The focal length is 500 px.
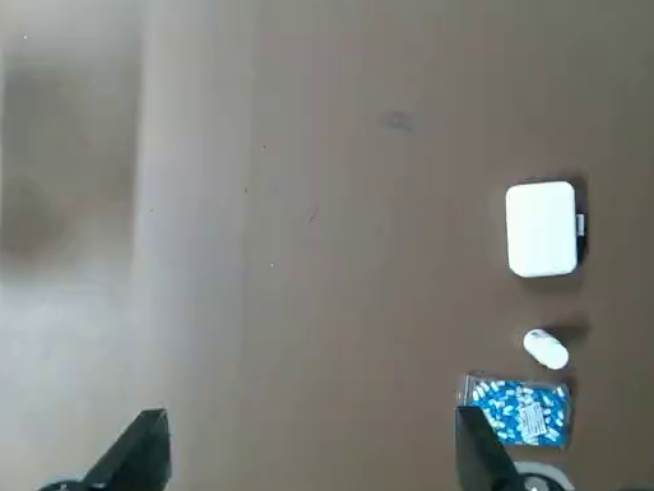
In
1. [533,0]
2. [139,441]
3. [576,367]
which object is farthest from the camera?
[576,367]

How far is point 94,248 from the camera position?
0.604 metres

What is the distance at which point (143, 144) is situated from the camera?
23.13 inches

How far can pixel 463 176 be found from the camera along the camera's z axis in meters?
0.589

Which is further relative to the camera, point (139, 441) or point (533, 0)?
point (533, 0)

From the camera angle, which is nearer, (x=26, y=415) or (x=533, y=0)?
(x=533, y=0)

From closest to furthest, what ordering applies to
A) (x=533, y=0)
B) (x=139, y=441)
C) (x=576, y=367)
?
(x=139, y=441), (x=533, y=0), (x=576, y=367)

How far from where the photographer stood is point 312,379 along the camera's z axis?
62.2 centimetres

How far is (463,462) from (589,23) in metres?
0.602

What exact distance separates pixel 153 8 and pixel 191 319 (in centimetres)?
36.8

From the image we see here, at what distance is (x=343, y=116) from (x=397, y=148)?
74 mm

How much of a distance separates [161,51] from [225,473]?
1.726 ft

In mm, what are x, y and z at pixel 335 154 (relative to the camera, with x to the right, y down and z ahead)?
(11, -108, 587)

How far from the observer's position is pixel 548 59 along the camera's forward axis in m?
0.571

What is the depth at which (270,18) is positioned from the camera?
0.568 meters

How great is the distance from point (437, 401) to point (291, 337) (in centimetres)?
20.4

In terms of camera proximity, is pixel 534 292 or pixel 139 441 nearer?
pixel 139 441

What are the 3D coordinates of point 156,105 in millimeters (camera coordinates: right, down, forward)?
(-200, -165, 581)

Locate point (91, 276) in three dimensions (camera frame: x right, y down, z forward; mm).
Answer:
(-287, 37, 609)

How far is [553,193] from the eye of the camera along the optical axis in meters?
0.558

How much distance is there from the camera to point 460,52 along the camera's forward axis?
22.48 inches

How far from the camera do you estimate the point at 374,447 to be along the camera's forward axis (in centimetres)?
63.3

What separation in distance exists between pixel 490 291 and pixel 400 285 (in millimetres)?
112
